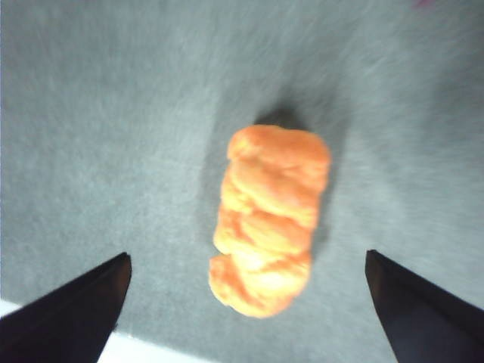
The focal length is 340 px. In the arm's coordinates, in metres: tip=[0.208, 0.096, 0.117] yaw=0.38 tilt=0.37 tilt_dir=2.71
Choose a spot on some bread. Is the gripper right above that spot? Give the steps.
Bread: pixel (268, 219)
Going straight down, the gripper lands at: (279, 223)
Gap right in the picture ≈ -0.007 m
Gap up in the picture ≈ 0.002 m
Picture right, in the arm's axes = (cos(yaw), sin(yaw)) = (cos(0.38), sin(0.38)) = (0.929, 0.371)
Picture up, in the arm's axes = (-sin(yaw), cos(yaw)) = (-0.371, 0.929)
Move = gap right · picture right + gap up · picture up = -0.007 · (0.929, 0.371) + 0.002 · (-0.371, 0.929) = (-0.007, -0.001) m
Goal = tip + move = (0.208, 0.096) + (-0.007, -0.001) = (0.201, 0.095) m
Length of the move = √((-0.007)² + (-0.001)²) = 0.007 m
Lined up (within 0.02 m)? 0.007 < 0.02, so yes
